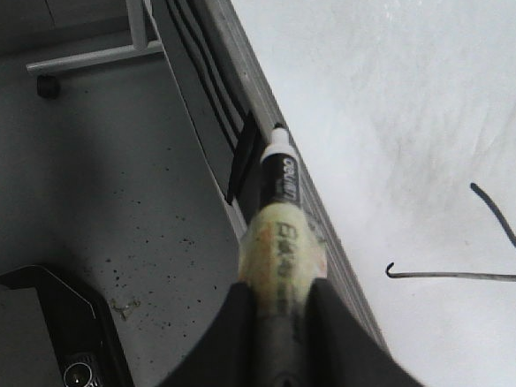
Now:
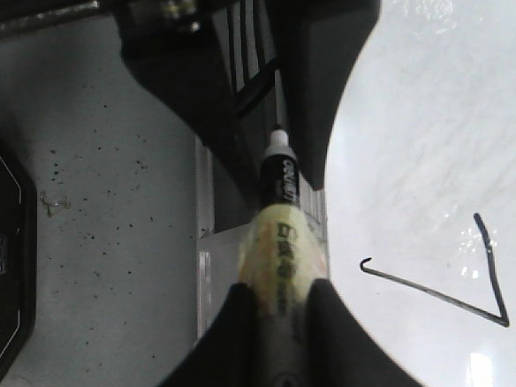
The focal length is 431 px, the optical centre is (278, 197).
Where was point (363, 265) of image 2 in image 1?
[389, 272]
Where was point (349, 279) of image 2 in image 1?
[381, 289]
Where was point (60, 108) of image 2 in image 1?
[101, 219]
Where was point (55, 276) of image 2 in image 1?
[149, 373]
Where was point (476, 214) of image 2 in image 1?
[472, 184]
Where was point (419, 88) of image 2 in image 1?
[373, 89]
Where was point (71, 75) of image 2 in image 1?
[101, 187]
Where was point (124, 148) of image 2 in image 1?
[168, 233]
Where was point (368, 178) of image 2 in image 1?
[361, 188]
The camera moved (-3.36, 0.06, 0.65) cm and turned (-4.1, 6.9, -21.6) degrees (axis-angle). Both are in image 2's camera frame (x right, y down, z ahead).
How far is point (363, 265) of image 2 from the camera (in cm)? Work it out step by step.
In image 1: (389, 272)
Lens distortion: small
With the camera's turn undone = (389, 272) rotated by (4.1, -6.9, 21.6) degrees = (307, 265)
Parallax in x = 307 - 363 = -56 px
Pixels from centre = 307 - 278 = 29 px
Depth = (focal length * move right - pixels from centre * move ahead) / parallax = (431 * (-3.36) - 29 * 0.65) / (-56) = (-1448.16 - 18.85) / (-56) = -1467.01 / (-56) = 26.2 cm
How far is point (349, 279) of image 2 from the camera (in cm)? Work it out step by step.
In image 1: (381, 289)
Lens distortion: small
With the camera's turn undone = (381, 289) rotated by (4.1, -6.9, 21.6) degrees = (294, 277)
Parallax in x = 294 - 349 = -55 px
Pixels from centre = 294 - 278 = 16 px
Depth = (focal length * move right - pixels from centre * move ahead) / parallax = (431 * (-3.36) - 16 * 0.65) / (-55) = (-1448.16 - 10.4) / (-55) = -1458.56 / (-55) = 26.5 cm
